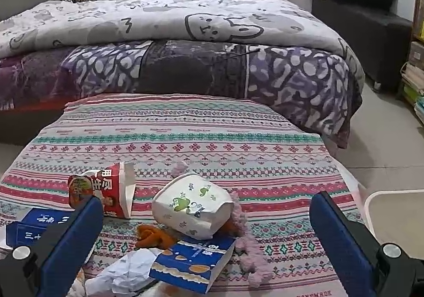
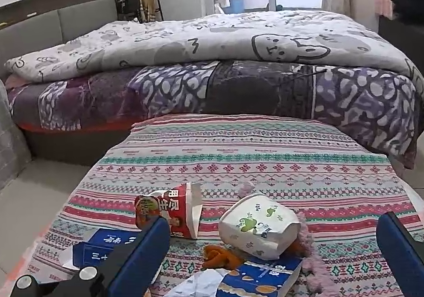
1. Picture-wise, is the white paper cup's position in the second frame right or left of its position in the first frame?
right
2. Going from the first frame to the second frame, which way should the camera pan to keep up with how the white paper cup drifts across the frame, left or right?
right
